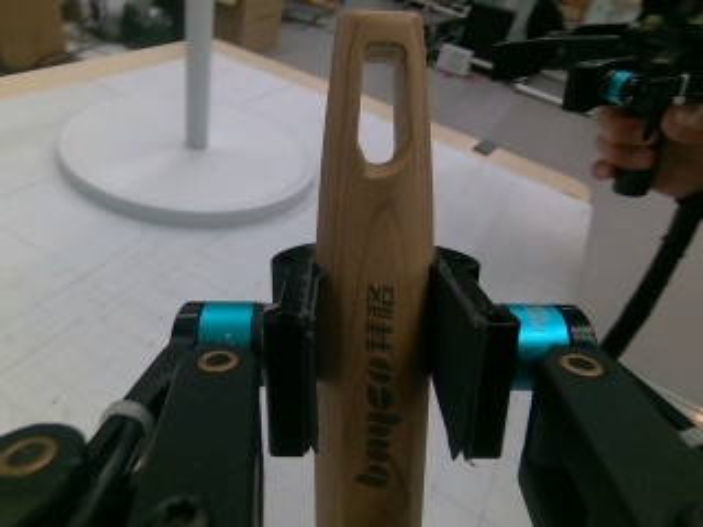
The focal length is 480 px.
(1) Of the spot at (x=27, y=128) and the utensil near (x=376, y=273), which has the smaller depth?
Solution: The utensil near (x=376, y=273).
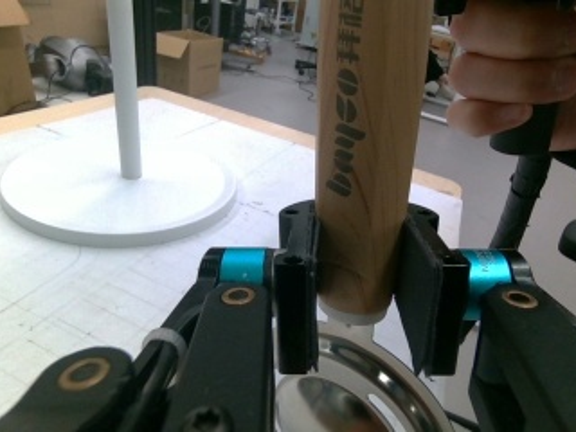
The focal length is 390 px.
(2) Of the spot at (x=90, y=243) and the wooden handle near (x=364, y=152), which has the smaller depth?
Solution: The wooden handle near (x=364, y=152).
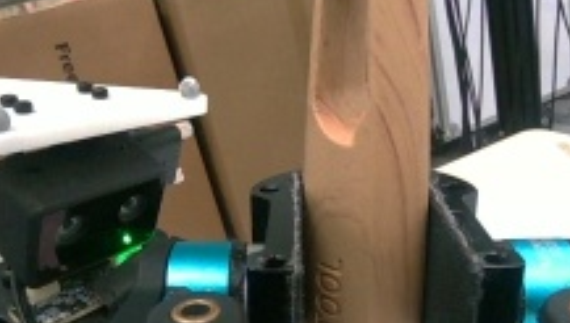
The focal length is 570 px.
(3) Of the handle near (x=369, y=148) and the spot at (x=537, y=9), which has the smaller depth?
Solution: The handle near (x=369, y=148).
